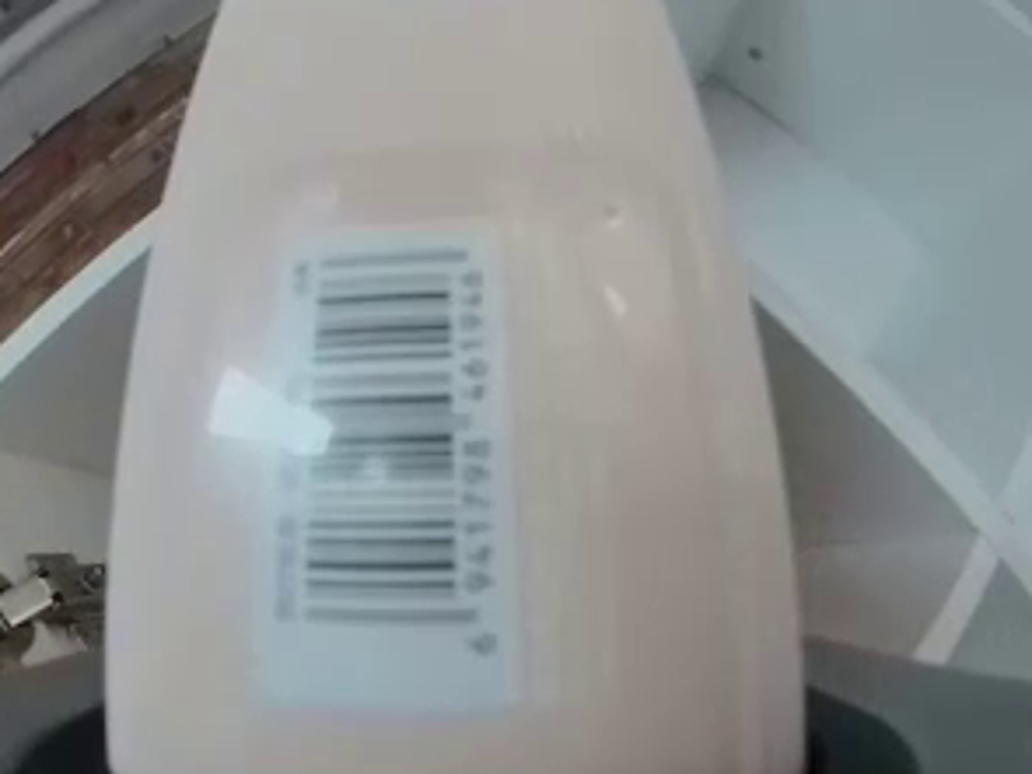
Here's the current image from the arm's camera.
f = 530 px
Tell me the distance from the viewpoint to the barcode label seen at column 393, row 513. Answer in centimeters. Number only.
6.9
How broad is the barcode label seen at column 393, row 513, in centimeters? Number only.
3.3
